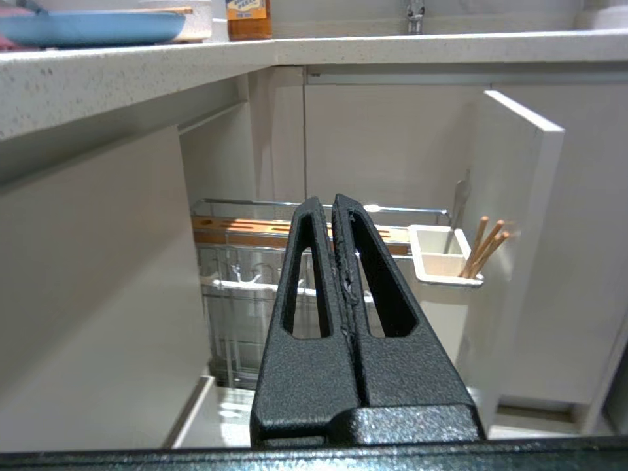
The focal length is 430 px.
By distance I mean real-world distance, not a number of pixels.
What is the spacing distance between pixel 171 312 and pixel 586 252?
28.90 inches

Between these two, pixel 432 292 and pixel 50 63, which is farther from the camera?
pixel 432 292

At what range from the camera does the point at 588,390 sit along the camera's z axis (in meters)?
0.913

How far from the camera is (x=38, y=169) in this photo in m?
0.304

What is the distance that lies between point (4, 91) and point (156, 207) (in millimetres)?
209

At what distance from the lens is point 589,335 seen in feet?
2.829

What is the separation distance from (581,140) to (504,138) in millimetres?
279

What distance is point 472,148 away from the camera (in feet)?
2.480

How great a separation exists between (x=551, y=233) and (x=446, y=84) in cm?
33.1

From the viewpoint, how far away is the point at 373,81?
739 mm

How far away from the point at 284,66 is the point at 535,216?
50.1cm

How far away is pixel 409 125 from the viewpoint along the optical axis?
759 mm

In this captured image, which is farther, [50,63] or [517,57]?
[517,57]

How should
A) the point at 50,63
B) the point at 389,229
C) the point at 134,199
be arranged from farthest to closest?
1. the point at 389,229
2. the point at 134,199
3. the point at 50,63

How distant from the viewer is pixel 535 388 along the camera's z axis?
93.8 centimetres

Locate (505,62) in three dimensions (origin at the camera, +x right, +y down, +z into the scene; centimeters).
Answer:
(29.6, -26.8, 67.7)

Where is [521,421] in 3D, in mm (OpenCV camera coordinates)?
(479, 434, 1001)

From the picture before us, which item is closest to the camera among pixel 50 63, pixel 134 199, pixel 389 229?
pixel 50 63

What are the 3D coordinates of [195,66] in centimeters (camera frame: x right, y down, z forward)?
(-13.0, -18.4, 46.0)

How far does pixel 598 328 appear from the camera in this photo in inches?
33.55

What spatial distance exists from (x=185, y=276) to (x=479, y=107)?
1.801 ft

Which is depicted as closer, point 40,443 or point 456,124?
point 40,443

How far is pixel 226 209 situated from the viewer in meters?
0.796
